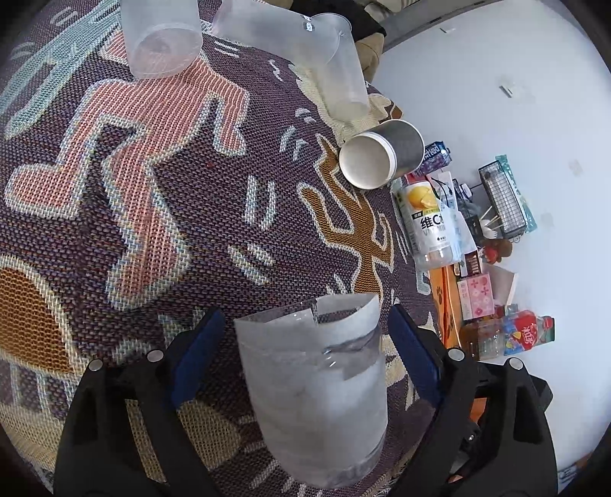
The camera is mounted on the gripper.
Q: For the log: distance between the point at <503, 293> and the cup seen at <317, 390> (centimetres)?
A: 78 centimetres
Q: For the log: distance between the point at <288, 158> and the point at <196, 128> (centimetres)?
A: 9 centimetres
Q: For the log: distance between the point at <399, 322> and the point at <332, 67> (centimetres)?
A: 32 centimetres
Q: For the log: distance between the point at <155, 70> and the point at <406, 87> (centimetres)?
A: 146 centimetres
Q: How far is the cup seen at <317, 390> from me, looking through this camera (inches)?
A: 3 inches
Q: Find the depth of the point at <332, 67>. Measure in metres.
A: 0.25 metres
